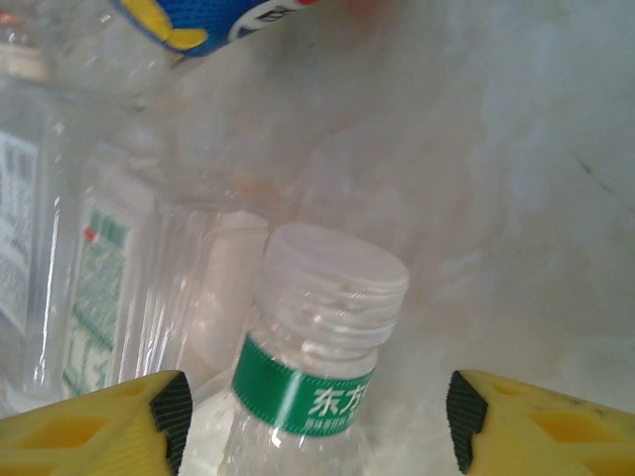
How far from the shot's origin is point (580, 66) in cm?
9.8

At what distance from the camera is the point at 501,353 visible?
112mm

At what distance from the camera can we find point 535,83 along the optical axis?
0.339ft

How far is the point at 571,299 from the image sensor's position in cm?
10.2

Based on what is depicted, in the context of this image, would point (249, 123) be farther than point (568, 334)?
Yes

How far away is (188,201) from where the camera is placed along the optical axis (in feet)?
0.39

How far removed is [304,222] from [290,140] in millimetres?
32

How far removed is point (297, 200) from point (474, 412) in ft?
0.31

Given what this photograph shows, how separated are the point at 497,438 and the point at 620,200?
0.07 m

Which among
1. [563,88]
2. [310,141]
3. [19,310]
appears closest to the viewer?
[563,88]

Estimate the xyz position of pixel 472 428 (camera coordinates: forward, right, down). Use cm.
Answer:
(8.1, 3.3, 3.9)

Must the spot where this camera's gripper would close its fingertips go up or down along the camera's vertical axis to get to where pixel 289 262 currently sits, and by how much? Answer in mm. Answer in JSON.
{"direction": "up", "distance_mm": 30}

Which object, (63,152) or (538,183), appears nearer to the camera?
(538,183)

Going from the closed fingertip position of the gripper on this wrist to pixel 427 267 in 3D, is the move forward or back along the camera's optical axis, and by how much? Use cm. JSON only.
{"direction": "forward", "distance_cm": 3.0}

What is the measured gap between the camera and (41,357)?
17.1 centimetres

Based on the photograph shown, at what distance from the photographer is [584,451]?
0.06 metres

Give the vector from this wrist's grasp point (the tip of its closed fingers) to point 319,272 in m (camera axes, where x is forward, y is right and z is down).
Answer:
(0.001, 0.000, -0.028)

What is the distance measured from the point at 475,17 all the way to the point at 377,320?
9.0 centimetres

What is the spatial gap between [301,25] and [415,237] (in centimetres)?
8.8

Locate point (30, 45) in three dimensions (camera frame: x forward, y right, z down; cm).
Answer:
(22.1, -16.4, -11.3)

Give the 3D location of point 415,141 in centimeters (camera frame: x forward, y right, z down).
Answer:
(12.2, 3.1, -3.2)

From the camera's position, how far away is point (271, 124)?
15.3 centimetres

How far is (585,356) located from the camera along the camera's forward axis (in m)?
0.10

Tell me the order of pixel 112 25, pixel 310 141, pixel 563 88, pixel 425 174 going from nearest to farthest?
pixel 563 88 → pixel 425 174 → pixel 310 141 → pixel 112 25

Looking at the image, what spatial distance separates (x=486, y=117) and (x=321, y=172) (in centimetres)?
5.7

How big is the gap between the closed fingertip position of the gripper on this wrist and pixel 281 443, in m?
0.02

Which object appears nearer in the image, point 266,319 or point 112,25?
point 266,319
